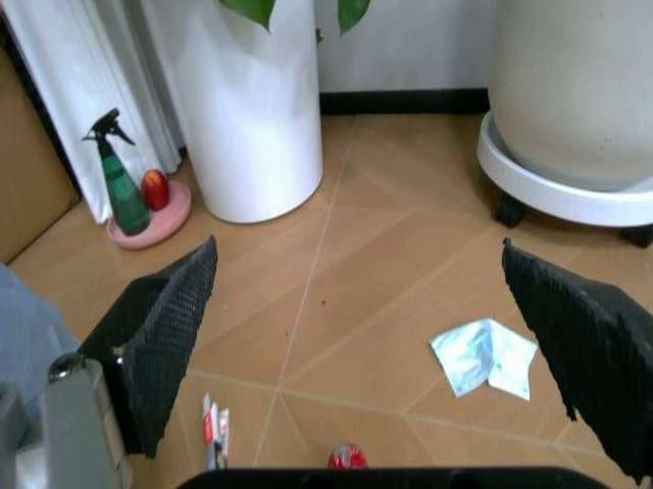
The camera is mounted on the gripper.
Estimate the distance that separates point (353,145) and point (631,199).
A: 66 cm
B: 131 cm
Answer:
A: 66 cm
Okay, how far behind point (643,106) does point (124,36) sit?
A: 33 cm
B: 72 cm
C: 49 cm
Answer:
A: 33 cm
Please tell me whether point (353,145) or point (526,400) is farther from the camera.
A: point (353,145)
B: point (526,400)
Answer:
A: point (353,145)
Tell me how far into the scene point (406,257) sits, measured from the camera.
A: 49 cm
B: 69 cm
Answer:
B: 69 cm
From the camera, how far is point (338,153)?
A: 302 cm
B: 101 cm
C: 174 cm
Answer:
B: 101 cm
